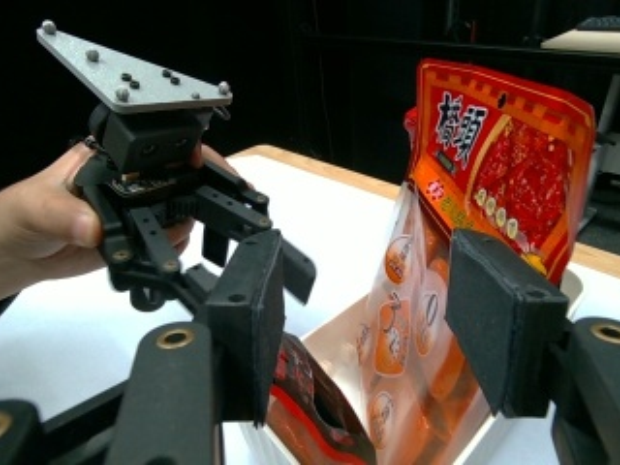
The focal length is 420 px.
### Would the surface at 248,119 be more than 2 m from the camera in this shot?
no

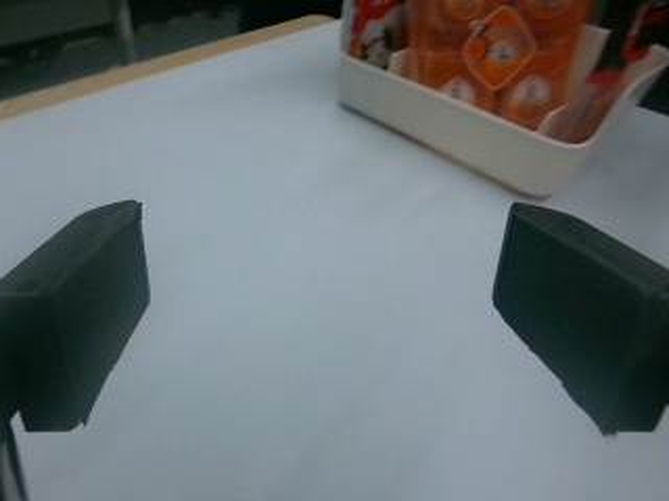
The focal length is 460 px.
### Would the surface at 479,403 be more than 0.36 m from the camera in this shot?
no

